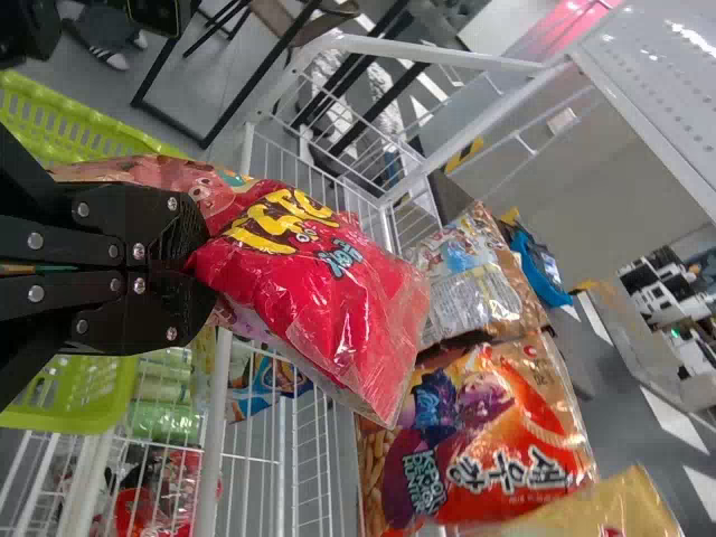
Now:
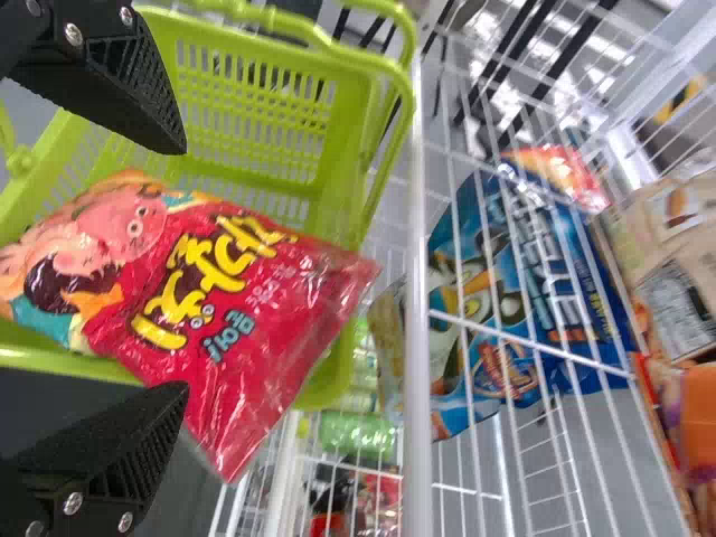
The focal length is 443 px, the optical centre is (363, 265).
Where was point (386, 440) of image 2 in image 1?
[192, 424]
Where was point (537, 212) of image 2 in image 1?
hidden
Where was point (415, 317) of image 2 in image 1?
[222, 346]
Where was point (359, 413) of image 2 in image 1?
[170, 401]
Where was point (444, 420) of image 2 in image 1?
[241, 407]
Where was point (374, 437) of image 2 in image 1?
[181, 422]
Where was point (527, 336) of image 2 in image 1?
hidden
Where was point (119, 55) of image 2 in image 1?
moved
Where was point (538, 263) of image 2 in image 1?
hidden
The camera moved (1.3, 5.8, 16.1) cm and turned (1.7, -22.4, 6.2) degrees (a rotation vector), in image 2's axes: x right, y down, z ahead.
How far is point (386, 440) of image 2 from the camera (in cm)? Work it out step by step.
Same point in image 1: (192, 424)
Lens distortion: small
With the camera's turn undone = (192, 424) rotated by (-1.7, 22.4, -6.2) degrees = (389, 437)
Shift in x = 389 - 386 = 3 px, too small to triangulate
Depth by eye ~ 71.6 cm
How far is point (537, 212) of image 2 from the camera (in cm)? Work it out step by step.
Same point in image 1: hidden, so can't triangulate
Depth by eye ~ 42.3 cm
